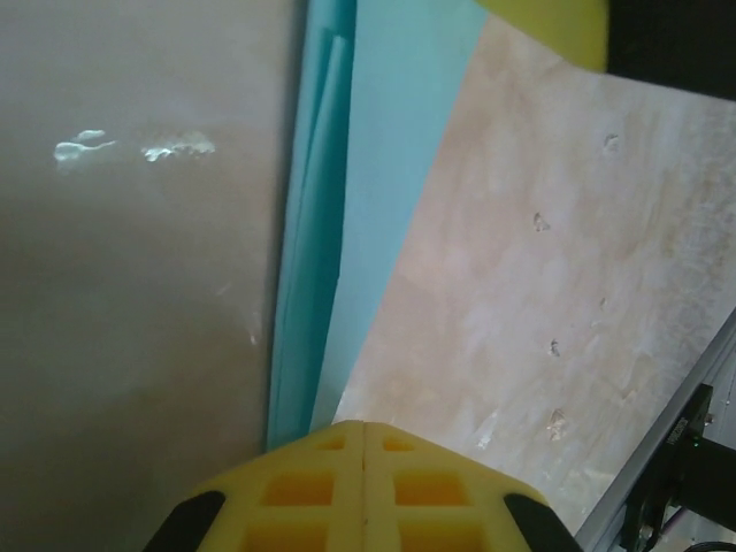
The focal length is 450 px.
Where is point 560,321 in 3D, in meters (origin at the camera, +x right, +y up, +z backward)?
(0.077, -0.016, -0.173)

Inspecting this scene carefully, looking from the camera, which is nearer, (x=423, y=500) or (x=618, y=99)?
(x=423, y=500)

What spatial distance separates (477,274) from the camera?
0.414ft

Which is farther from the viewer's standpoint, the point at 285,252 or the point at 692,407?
the point at 692,407

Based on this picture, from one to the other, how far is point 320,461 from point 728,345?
0.621 m

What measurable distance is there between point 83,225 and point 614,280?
0.210 meters

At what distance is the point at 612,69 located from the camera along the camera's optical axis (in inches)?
2.58

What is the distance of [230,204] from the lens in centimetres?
7.4

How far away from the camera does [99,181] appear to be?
0.061m

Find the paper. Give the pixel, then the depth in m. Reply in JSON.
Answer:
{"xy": [345, 173], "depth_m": 0.085}

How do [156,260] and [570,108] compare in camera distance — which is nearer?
[156,260]

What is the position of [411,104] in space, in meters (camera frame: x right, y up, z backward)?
(0.010, 0.036, -0.092)

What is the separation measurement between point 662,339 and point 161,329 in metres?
0.323

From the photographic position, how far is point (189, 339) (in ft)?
0.244

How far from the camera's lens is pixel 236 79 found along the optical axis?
0.070 metres

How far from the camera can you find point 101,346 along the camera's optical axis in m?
0.066

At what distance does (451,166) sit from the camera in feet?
0.354

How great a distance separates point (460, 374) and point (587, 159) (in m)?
0.090
